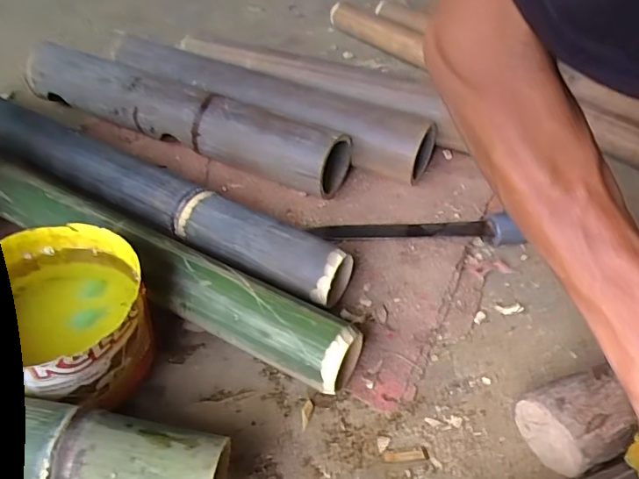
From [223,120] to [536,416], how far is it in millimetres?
466

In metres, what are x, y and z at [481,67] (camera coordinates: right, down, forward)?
(0.088, -0.093, 0.277)

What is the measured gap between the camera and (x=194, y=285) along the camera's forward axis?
46.5 centimetres

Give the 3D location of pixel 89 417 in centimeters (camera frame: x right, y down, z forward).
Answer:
(-16.1, 12.4, 35.7)

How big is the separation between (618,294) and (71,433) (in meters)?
0.35

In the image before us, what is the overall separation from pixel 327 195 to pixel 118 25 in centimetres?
71.1

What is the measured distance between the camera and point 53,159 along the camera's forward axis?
0.60 m

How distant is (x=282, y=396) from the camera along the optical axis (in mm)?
459

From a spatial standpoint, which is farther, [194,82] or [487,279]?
[194,82]

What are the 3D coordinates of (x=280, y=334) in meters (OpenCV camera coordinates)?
(-0.033, 0.081, 0.433)

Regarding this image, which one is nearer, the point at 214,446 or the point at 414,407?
the point at 214,446

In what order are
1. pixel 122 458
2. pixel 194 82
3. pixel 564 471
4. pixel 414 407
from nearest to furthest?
pixel 122 458 < pixel 564 471 < pixel 414 407 < pixel 194 82

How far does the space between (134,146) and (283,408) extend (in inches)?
17.42

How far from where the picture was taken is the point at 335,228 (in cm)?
60.5

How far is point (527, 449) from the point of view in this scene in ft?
1.42

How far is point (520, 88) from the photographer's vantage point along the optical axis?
10.60 inches

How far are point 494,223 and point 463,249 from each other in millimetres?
45

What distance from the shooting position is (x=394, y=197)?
647mm

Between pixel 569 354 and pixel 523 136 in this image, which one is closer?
pixel 523 136

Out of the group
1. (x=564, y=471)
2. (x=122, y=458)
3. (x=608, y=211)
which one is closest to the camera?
(x=608, y=211)

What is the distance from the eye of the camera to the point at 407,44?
90.0 centimetres

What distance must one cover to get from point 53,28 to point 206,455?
0.93 meters

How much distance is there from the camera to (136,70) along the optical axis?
709mm
